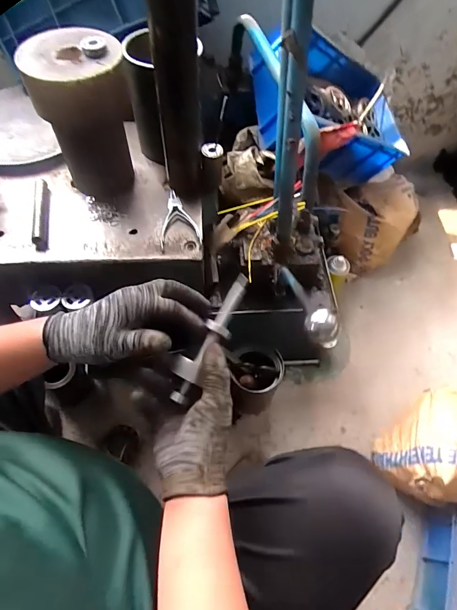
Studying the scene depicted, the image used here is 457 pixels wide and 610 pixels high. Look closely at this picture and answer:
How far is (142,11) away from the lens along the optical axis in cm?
66.9

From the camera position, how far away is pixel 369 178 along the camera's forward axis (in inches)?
41.65

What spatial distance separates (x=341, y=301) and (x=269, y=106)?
1.891ft

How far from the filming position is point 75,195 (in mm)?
702

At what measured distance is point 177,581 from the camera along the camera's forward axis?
0.33 metres

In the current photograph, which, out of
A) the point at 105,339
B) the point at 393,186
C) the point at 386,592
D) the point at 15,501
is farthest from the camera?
the point at 393,186

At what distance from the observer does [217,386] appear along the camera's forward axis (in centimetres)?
37.8

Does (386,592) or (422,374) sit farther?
(422,374)

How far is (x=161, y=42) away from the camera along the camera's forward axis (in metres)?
0.54

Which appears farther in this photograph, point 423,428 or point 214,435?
point 423,428

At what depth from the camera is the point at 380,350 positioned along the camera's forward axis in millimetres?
1034

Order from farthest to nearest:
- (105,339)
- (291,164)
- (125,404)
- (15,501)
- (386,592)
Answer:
(125,404) > (386,592) > (291,164) > (105,339) > (15,501)

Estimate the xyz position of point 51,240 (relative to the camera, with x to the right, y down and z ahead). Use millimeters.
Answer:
(-307, -111, 655)

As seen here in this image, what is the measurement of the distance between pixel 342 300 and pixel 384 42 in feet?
2.32

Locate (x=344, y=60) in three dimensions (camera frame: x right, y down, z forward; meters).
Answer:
(0.311, -0.655, 1.015)

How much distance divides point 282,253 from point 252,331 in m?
0.19

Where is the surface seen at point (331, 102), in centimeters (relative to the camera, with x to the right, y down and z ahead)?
(24.1, -47.2, 88.3)

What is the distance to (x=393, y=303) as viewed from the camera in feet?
3.68

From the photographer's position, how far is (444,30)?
1.04 meters

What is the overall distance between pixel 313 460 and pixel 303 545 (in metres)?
0.09

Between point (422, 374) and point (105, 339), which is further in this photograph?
point (422, 374)

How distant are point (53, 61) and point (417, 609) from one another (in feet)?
3.69

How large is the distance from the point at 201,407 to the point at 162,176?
0.52 metres
